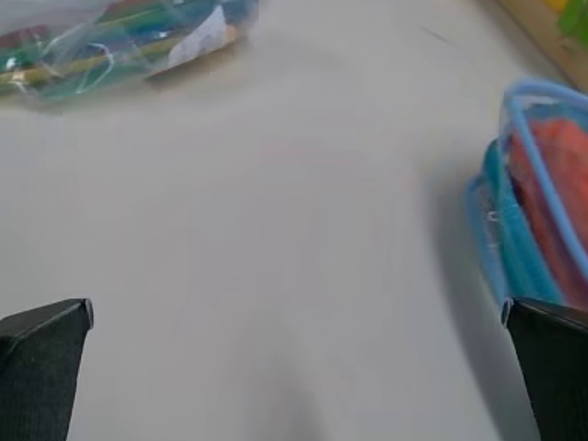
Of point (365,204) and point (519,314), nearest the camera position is point (519,314).
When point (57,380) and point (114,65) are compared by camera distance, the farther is point (114,65).
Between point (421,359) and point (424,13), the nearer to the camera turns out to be point (421,359).
